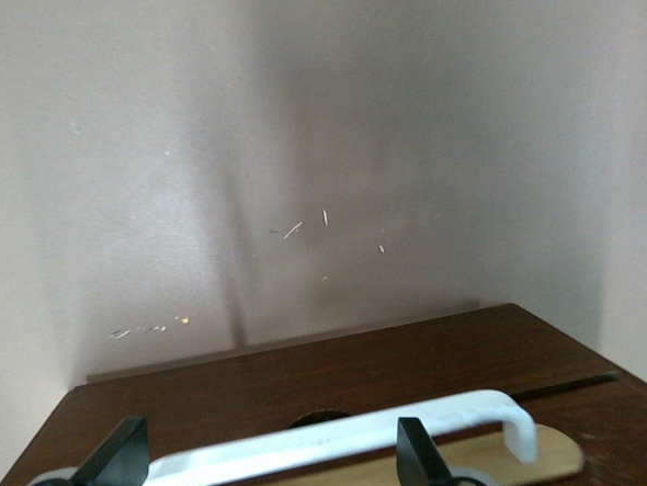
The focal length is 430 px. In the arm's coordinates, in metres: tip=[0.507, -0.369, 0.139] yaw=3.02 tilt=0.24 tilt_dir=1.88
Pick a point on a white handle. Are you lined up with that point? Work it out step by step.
White handle: at (231, 461)
Going straight down, the gripper lands at: (262, 291)
Error right in the picture ≈ -0.017 m
Error up in the picture ≈ -0.010 m
Picture right, in the arm's axes = (cos(yaw), sin(yaw)) = (cos(3.02), sin(3.02)) = (-0.993, 0.121)
Picture up, in the arm's axes = (-sin(yaw), cos(yaw)) = (-0.121, -0.993)
Move = error right × picture right + error up × picture up = -0.017 × (-0.993, 0.121) + (-0.010) × (-0.121, -0.993) = (0.018, 0.008) m
Target = tip + move = (0.507, -0.369) + (0.018, 0.008) = (0.525, -0.361) m
Length of the move = √(0.018² + 0.008²) = 0.01970 m
Lined up (within 0.02 m)? 0.01970 < 0.02, so yes
